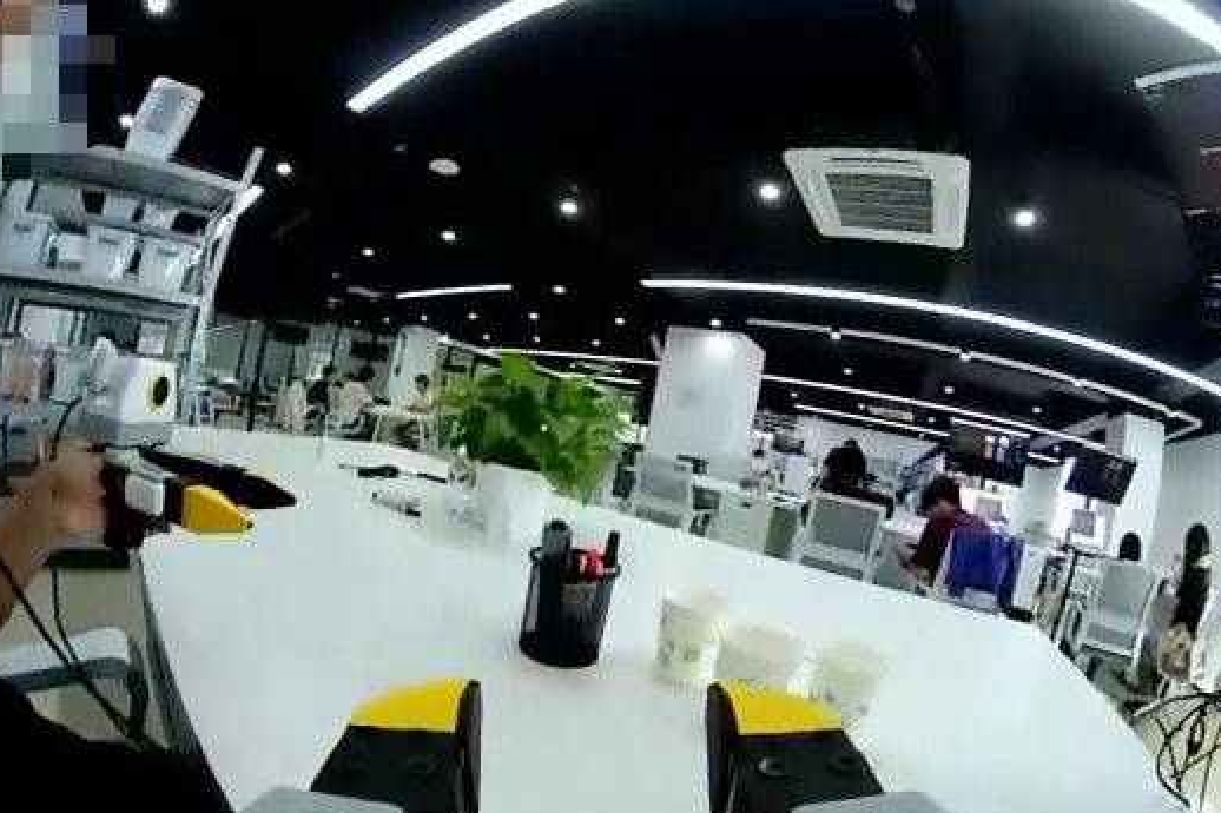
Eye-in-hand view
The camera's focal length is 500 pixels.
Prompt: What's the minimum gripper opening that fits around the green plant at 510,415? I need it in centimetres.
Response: 17.2 centimetres wide.

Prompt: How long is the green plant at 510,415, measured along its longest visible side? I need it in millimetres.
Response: Roughly 335 millimetres at its longest.

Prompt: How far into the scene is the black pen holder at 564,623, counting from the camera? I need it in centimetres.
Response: That's 43.7 centimetres.

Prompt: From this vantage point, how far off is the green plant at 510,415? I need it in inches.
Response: Estimated at 33.1 inches.

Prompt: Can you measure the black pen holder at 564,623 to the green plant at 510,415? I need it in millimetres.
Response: 475 millimetres

